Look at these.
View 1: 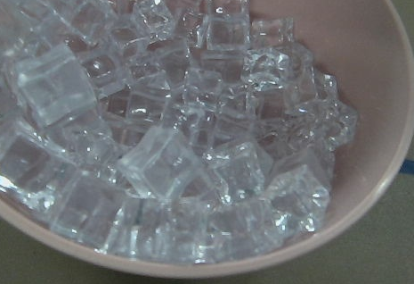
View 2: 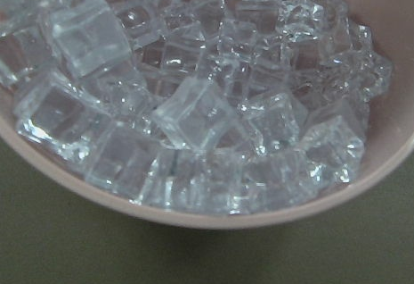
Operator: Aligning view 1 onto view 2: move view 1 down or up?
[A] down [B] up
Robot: [B]
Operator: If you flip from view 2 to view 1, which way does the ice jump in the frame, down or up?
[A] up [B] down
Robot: [B]
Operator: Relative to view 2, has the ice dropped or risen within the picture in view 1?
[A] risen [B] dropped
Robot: [B]
